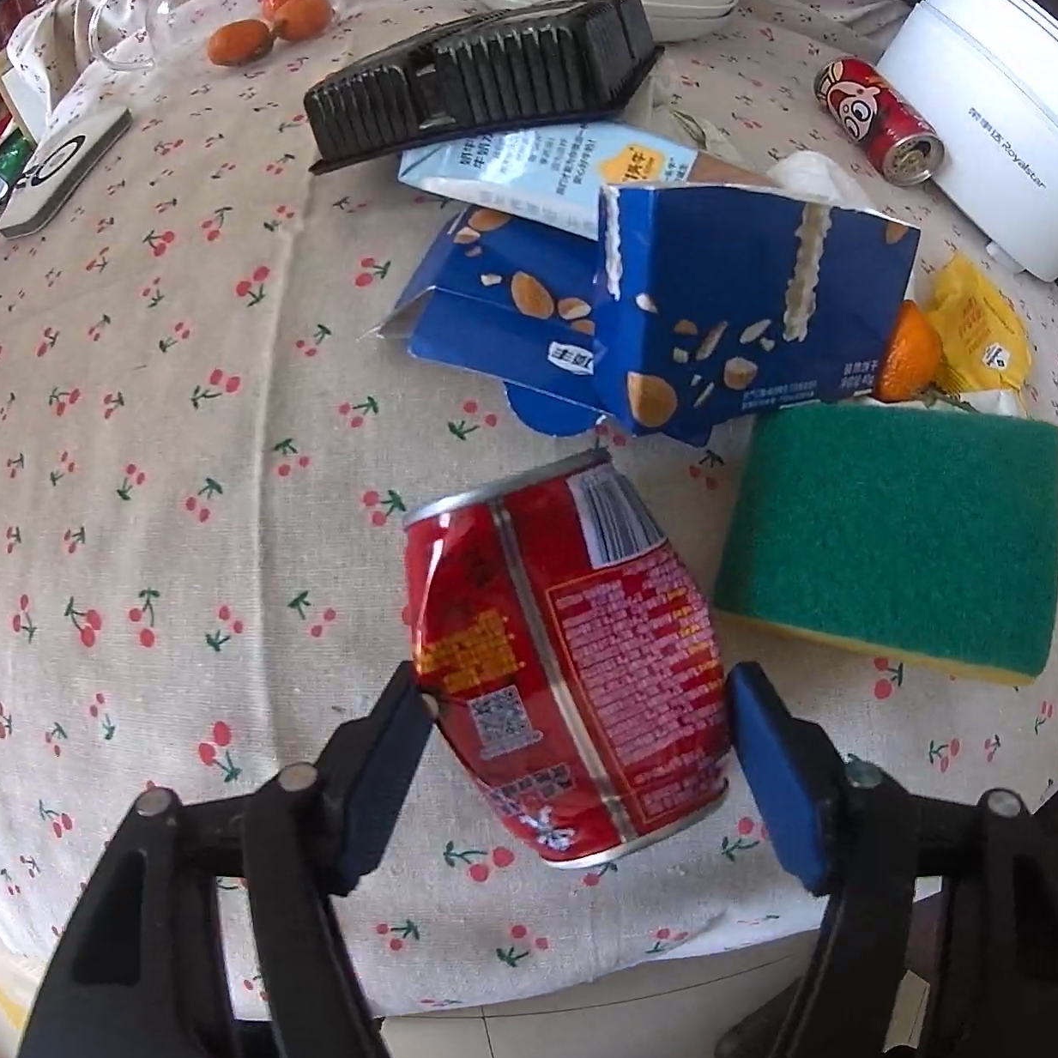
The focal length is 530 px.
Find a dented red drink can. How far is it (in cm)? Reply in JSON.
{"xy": [559, 623], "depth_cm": 10.0}
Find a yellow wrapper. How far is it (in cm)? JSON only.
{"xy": [984, 336], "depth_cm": 18.2}
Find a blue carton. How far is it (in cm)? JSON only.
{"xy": [717, 302], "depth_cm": 10.1}
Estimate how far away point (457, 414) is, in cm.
14.6
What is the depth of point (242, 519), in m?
0.128
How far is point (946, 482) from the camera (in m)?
0.099
